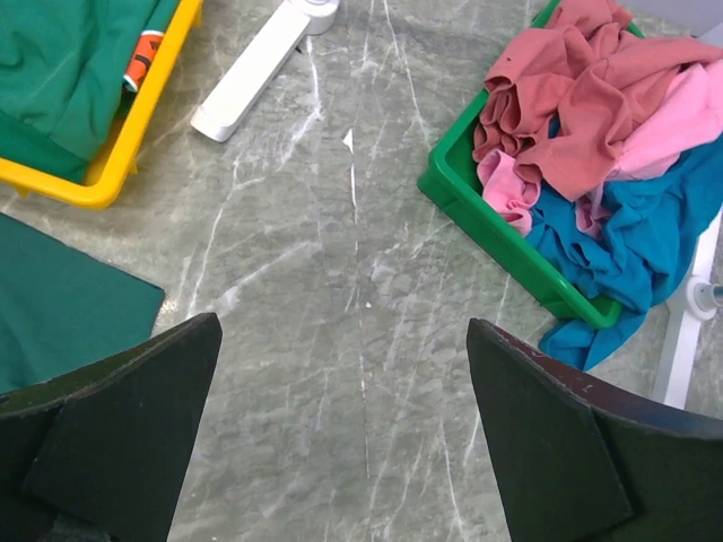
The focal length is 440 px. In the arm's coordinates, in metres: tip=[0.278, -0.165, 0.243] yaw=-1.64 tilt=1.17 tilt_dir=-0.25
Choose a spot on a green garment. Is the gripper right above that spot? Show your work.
Green garment: pixel (73, 311)
Going straight down, the gripper lands at: (239, 359)
Offset right in the picture ≈ -0.118 m
Offset up in the picture ≈ 0.028 m
Picture right, in the arm's axes = (cos(yaw), sin(yaw)) = (cos(-1.64), sin(-1.64)) = (-0.069, -0.998)
Picture up, in the arm's axes = (-sin(yaw), cos(yaw)) = (0.998, -0.069)
Move = offset right * picture right + offset up * picture up = -0.118 * (-0.069, -0.998) + 0.028 * (0.998, -0.069) = (0.036, 0.116) m
New position = tip + move = (0.278, -0.165) + (0.036, 0.116) = (0.314, -0.049) m
Distance to move = sqrt(0.036^2 + 0.116^2) = 0.121 m
Lined up (within 0.02 m)? 0.121 >= 0.02, so no
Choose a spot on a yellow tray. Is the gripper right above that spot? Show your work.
Yellow tray: pixel (114, 163)
Going straight down, the gripper lands at: (239, 359)
Offset right in the picture ≈ -0.099 m
Offset up in the picture ≈ 0.119 m
Picture right, in the arm's axes = (cos(yaw), sin(yaw)) = (cos(-1.64), sin(-1.64)) = (-0.069, -0.998)
Picture up, in the arm's axes = (-sin(yaw), cos(yaw)) = (0.998, -0.069)
Move = offset right * picture right + offset up * picture up = -0.099 * (-0.069, -0.998) + 0.119 * (0.998, -0.069) = (0.126, 0.091) m
New position = tip + move = (0.278, -0.165) + (0.126, 0.091) = (0.404, -0.074) m
Distance to move = sqrt(0.126^2 + 0.091^2) = 0.155 m
Lined up (within 0.02 m)? 0.155 >= 0.02, so no
